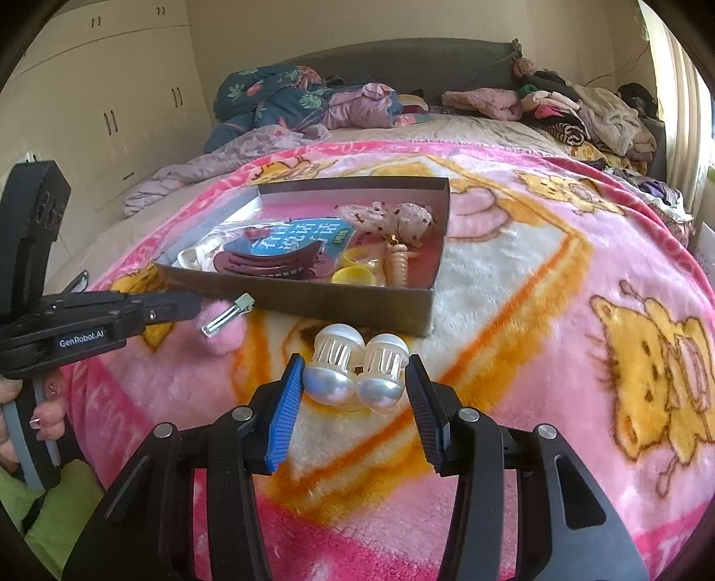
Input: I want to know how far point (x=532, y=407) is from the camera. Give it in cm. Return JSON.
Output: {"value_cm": 12.6}
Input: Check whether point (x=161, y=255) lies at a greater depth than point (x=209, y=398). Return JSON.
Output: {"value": true}
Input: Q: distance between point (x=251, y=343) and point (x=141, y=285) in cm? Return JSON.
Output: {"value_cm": 23.6}
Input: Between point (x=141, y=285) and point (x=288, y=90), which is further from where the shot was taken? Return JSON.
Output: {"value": "point (x=288, y=90)"}
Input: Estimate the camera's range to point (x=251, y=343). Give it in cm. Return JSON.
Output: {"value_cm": 20.0}
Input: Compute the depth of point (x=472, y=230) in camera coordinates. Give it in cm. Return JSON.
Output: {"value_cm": 28.0}
